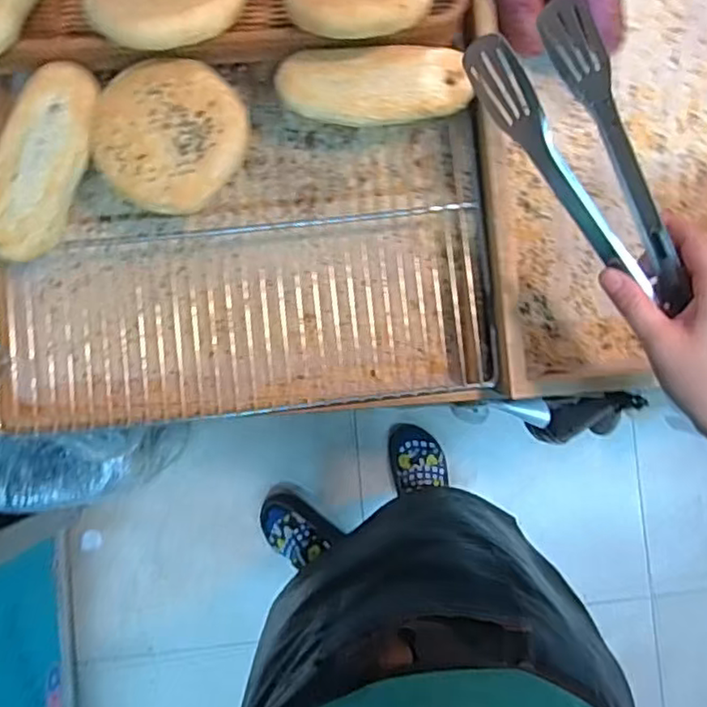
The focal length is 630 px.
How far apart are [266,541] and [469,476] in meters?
0.452

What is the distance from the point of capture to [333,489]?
1408mm

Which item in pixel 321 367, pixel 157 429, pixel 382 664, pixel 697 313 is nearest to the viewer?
pixel 697 313

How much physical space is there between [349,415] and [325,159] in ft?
2.863

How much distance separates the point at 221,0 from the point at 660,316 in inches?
15.00

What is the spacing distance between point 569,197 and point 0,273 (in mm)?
451

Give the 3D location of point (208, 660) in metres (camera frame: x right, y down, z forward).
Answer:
(-0.290, 0.634, 1.413)

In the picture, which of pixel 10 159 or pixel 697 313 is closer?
pixel 697 313

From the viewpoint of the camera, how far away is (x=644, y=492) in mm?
1350

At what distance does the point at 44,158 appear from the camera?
1.639 ft

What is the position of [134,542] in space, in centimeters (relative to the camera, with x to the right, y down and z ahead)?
(-44.9, 39.1, 142.6)

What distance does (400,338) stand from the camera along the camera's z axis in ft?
1.868

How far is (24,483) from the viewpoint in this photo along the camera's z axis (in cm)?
107.9

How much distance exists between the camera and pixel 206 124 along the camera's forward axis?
1.610 feet

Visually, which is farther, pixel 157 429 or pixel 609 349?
pixel 157 429

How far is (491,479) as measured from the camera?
1.400 meters

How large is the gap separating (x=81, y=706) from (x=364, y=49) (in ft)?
4.773

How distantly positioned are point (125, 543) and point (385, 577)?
2.959ft

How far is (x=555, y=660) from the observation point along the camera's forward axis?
1.571ft

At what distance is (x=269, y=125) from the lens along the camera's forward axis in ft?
1.912

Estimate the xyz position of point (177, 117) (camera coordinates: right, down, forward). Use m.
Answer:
(-0.133, -0.184, 0.491)

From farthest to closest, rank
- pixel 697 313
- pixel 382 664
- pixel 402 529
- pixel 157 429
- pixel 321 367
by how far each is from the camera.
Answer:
pixel 157 429 → pixel 402 529 → pixel 321 367 → pixel 382 664 → pixel 697 313

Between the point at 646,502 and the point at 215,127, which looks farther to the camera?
the point at 646,502
